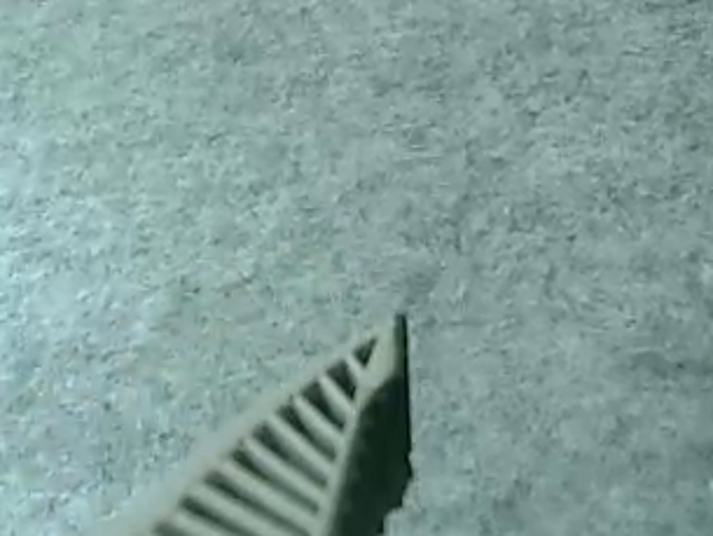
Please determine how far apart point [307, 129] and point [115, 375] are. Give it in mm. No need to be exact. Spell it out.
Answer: ninety-three millimetres
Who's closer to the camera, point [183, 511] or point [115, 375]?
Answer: point [183, 511]
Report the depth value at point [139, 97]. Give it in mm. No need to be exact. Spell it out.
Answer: three hundred sixty-nine millimetres
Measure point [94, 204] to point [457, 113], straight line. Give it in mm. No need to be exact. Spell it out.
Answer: one hundred eighteen millimetres
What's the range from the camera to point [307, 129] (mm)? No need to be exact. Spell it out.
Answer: three hundred thirty-six millimetres
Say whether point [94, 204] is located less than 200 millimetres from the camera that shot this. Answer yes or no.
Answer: no
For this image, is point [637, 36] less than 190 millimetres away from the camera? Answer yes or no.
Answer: no
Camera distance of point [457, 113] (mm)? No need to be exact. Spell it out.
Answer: three hundred nineteen millimetres
